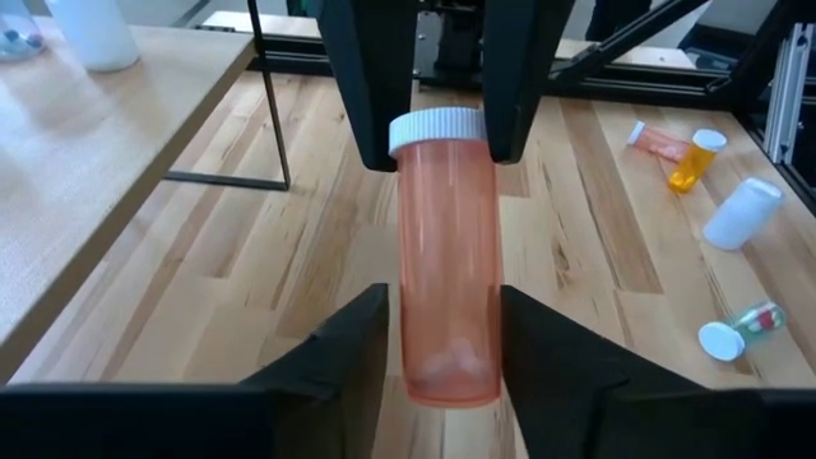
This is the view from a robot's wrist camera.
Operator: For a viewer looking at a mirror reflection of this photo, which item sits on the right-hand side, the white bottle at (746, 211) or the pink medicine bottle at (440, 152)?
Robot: the pink medicine bottle
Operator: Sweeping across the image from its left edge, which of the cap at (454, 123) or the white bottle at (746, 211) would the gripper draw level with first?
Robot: the cap
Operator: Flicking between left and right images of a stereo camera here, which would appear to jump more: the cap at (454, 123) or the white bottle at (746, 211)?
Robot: the cap
